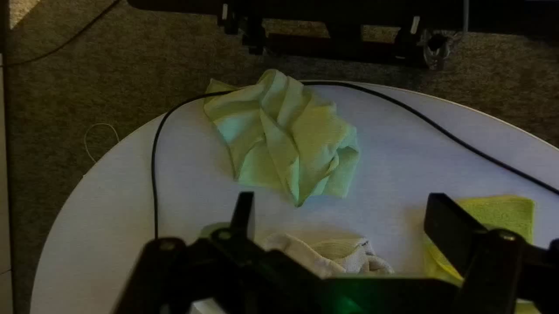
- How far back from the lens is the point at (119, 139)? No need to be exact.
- Roughly 147 cm from the viewpoint.
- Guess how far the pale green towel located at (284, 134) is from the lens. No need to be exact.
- Depth: 53 cm.
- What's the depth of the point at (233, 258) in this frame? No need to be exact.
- 10 cm from the camera.
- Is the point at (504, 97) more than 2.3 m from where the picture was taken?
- No.
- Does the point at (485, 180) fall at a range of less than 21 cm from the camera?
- No.
